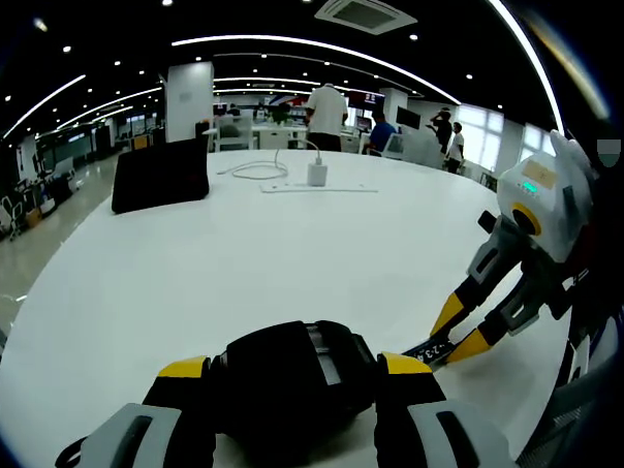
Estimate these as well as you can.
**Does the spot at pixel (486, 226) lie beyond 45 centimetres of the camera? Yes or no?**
no

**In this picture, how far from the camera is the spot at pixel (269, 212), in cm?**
37.6 centimetres

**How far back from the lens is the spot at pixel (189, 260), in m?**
0.240 metres

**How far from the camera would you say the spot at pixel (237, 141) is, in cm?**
275.3 centimetres

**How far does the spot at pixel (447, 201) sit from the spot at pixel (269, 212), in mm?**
575 millimetres

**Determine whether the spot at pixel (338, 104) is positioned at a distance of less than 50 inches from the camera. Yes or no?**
no

